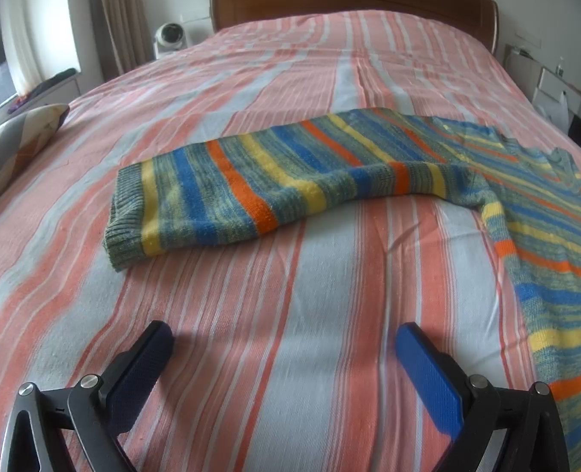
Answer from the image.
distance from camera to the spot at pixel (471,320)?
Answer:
approximately 4.0 in
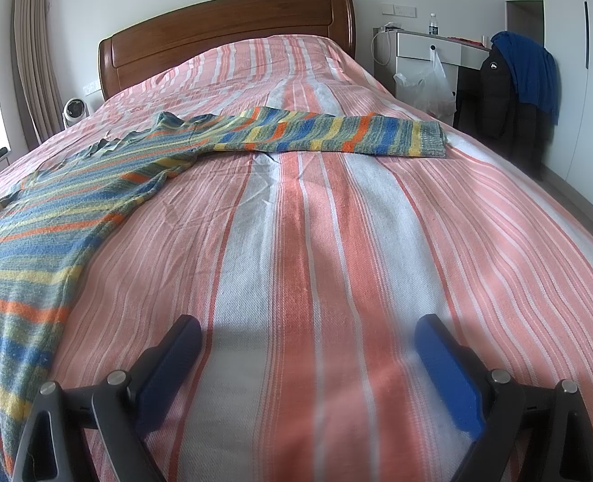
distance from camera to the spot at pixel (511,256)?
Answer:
approximately 4.7 in
